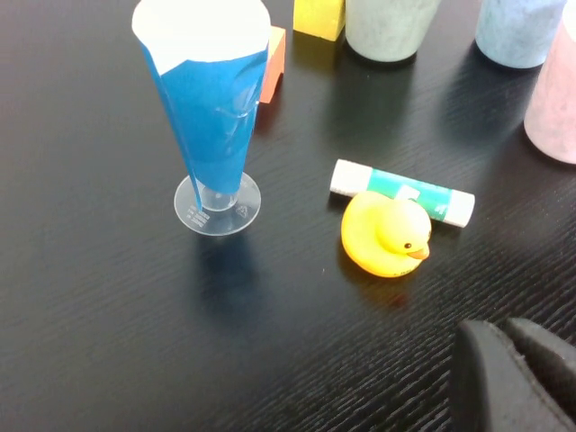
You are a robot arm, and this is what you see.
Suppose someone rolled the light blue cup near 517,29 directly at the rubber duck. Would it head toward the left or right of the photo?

Left

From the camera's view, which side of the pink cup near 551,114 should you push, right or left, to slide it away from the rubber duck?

Left

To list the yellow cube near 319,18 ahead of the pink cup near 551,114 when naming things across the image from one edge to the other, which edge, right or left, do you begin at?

Left

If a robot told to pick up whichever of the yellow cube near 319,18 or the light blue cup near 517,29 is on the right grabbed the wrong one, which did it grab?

The yellow cube

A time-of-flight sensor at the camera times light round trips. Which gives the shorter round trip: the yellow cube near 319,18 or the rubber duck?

The rubber duck

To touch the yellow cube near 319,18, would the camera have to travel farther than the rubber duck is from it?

Yes

